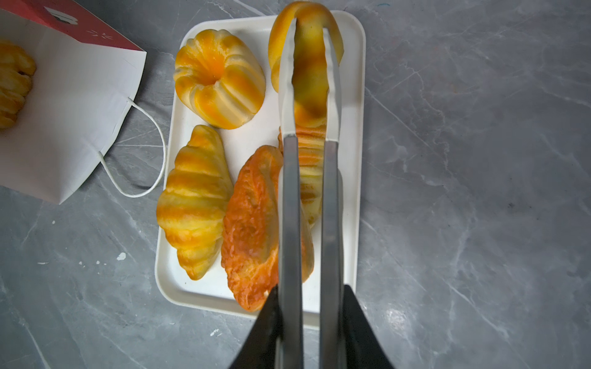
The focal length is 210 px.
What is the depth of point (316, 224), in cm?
21.7
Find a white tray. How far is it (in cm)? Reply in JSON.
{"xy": [206, 294], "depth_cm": 23.2}
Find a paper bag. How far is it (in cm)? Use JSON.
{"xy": [87, 77], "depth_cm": 28.9}
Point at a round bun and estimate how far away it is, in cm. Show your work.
Pixel: (220, 85)
Opposite edges: (193, 111), (247, 46)
Apparent size = sqrt((247 - 193)**2 + (111 - 46)**2) = 85 px
Physical size ~ 8.1 cm
Depth = focal length * physical size / apparent size = 210 * 8.1 / 85 = 20.0 cm
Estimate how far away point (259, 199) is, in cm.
17.0
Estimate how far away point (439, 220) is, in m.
0.202
